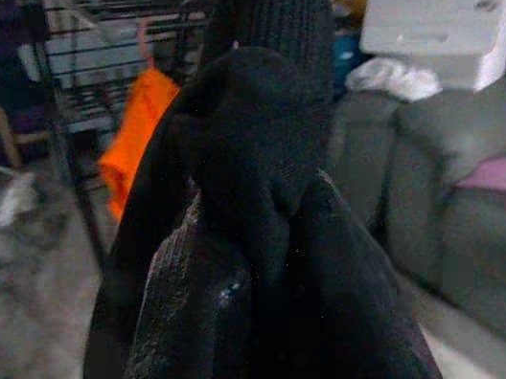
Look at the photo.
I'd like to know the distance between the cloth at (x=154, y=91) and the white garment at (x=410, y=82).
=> Straight line: 719 millimeters.
